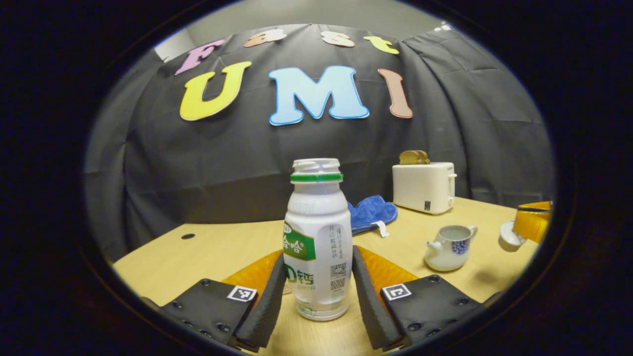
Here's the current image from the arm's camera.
Is it the surface at x=424, y=118 or the table @ x=198, y=255 that's farther from the camera?

the surface at x=424, y=118

How much more remote from the camera is the surface at x=328, y=155 than the surface at x=436, y=185? Answer in cm.

about 17.2 cm

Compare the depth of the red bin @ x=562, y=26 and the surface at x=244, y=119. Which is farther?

no red bin visible

From where this photo was taken, how far away is the surface at x=349, y=164? Answer in cm.

about 57.7 cm

